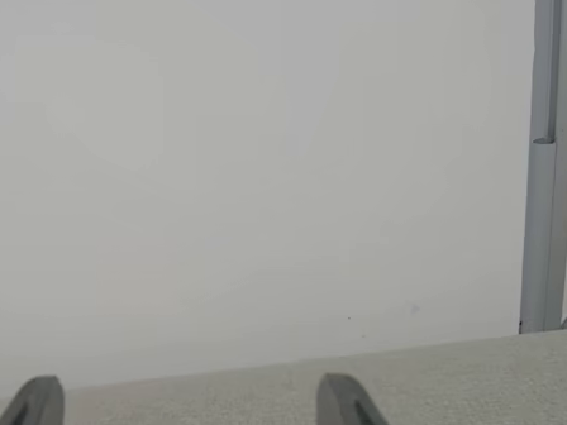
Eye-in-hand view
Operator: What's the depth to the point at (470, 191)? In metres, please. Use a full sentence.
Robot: Measured from the camera, the point at (470, 191) is 0.634 metres away.
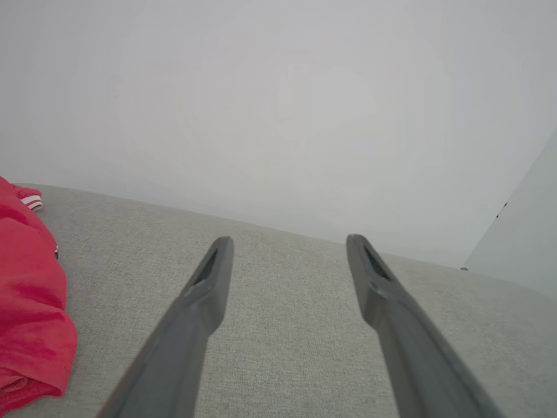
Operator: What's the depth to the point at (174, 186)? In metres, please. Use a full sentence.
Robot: Measured from the camera, the point at (174, 186) is 0.588 metres away.
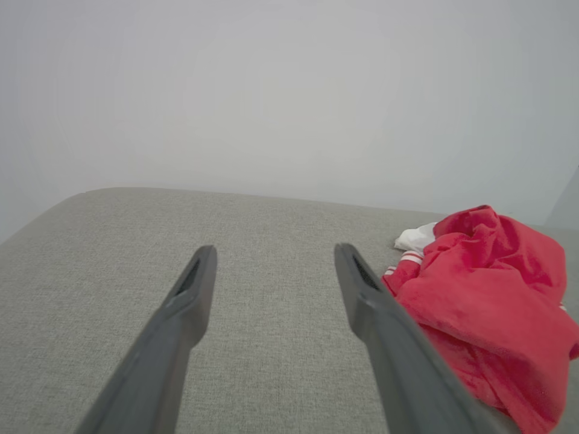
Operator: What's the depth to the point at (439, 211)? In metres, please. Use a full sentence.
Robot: Measured from the camera, the point at (439, 211) is 0.716 metres away.
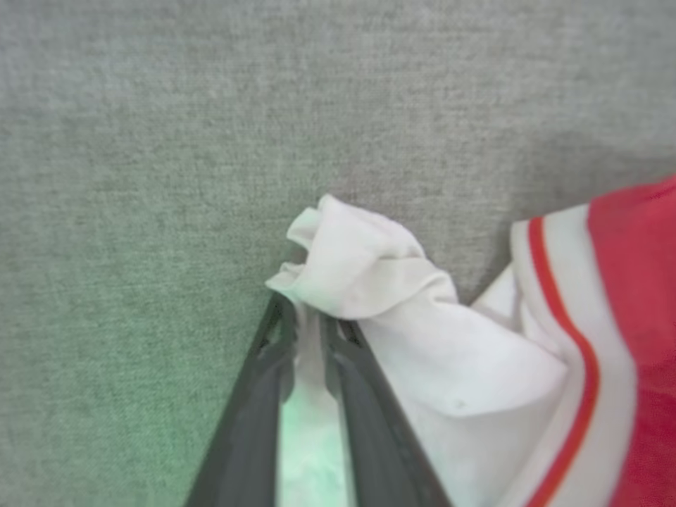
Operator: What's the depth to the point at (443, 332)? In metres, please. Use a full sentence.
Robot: Measured from the camera, the point at (443, 332) is 0.089 metres away.
